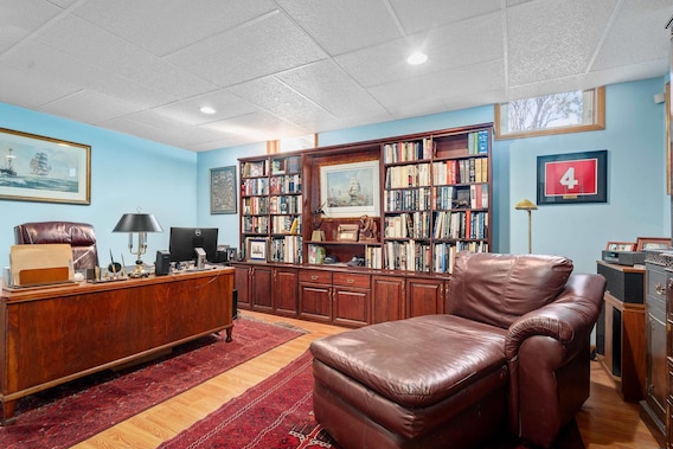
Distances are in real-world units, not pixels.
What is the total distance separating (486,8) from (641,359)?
2388 millimetres

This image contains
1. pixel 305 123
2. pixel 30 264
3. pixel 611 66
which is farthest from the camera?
pixel 305 123

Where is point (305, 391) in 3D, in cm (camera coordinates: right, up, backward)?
(-21, -114, -219)

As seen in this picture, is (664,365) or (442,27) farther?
(442,27)

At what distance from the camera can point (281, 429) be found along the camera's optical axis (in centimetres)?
177

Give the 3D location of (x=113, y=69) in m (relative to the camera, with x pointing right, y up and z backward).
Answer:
(-1.83, 1.27, -2.70)

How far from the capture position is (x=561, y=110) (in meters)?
3.16

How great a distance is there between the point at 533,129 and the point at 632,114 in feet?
2.46

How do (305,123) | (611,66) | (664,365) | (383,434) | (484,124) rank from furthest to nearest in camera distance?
1. (305,123)
2. (484,124)
3. (611,66)
4. (664,365)
5. (383,434)

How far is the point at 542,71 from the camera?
2.68 meters

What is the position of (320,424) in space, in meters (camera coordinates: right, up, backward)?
(-0.08, -1.08, -1.72)

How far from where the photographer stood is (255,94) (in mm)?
3196

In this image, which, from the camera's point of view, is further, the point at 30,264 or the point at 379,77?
the point at 379,77

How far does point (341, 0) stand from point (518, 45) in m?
1.33

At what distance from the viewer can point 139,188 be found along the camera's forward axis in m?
4.69

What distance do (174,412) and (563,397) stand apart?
2152 mm

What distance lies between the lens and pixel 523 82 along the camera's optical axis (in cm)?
289

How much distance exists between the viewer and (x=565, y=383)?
62.5 inches

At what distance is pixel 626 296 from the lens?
211 centimetres

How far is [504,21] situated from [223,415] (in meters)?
2.97

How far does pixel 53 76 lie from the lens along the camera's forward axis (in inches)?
111

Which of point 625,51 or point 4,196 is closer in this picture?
point 625,51

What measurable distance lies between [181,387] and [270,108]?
9.09ft
